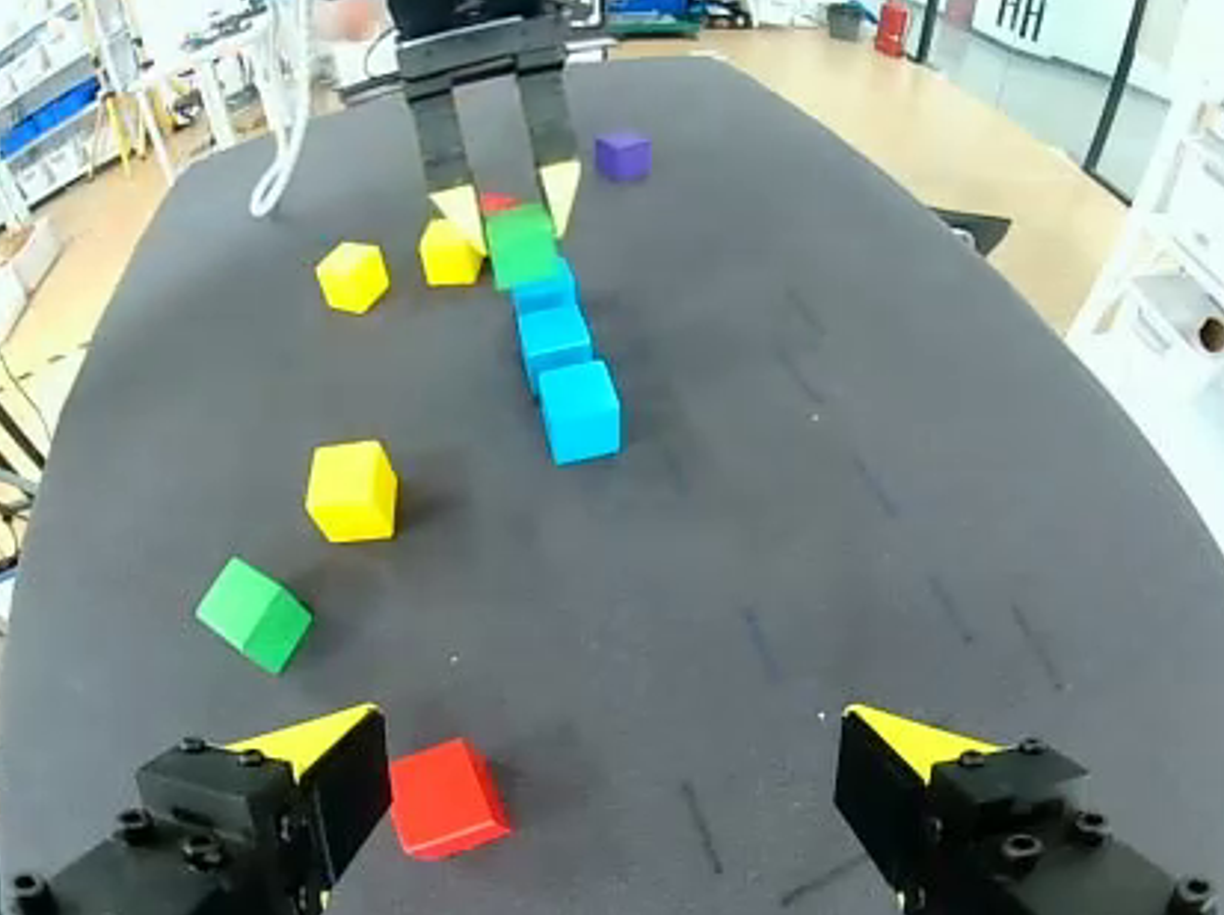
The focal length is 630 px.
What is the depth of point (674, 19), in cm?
327.7
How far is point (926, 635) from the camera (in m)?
0.230
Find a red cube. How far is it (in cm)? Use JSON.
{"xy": [448, 812], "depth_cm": 16.3}
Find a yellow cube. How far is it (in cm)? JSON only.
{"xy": [351, 487], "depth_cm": 23.1}
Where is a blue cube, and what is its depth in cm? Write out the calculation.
Pixel: (579, 401)
Edges: (570, 364), (591, 457)
Apparent size = √((591 - 570)² + (457 - 364)²) = 95 px
Physical size ≈ 4.1 cm
Depth = focal length × physical size / apparent size = 630 × 4.1 / 95 = 27.2 cm
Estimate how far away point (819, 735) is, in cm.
20.8
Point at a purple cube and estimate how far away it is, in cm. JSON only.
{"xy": [620, 149], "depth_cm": 41.1}
